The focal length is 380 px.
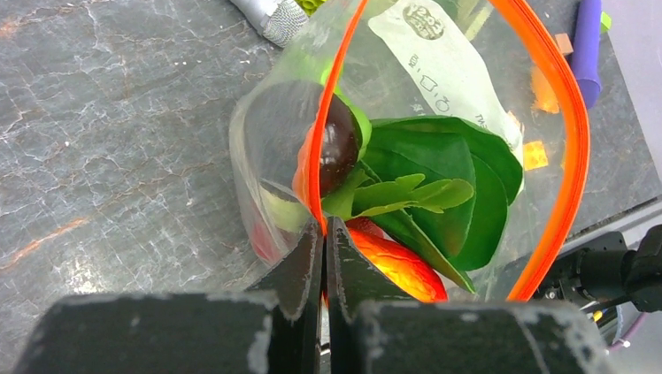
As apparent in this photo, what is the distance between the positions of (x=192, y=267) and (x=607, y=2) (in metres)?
0.80

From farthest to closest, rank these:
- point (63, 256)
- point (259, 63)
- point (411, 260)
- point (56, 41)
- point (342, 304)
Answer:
point (259, 63) → point (56, 41) → point (63, 256) → point (411, 260) → point (342, 304)

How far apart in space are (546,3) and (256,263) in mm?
598

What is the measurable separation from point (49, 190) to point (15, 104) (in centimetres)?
7.3

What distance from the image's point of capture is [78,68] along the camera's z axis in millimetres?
320

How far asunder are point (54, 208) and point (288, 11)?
0.26 m

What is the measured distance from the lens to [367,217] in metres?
0.21

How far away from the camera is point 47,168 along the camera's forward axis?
30.0cm

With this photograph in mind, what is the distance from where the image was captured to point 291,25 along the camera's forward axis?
0.36m

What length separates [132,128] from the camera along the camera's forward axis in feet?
1.08

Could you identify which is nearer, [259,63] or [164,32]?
[164,32]

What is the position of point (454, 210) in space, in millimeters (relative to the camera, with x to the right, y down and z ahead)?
(67, 13, 207)

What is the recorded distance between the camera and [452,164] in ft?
0.69

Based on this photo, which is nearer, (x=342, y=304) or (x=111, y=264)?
(x=342, y=304)

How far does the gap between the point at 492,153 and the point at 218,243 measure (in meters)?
0.24

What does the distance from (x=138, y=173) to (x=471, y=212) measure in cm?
26.9

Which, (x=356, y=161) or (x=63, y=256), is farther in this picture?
(x=63, y=256)

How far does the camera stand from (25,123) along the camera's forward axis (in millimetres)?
299

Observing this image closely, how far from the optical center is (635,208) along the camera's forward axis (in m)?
0.60

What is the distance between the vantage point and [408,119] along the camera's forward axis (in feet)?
0.73

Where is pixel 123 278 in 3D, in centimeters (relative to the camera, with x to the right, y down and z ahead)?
(-16.8, 7.4, 30.8)

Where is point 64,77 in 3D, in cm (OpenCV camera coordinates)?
(-22.3, -9.2, 31.4)

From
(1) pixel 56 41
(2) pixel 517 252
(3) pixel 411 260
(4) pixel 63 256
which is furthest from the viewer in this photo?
(2) pixel 517 252
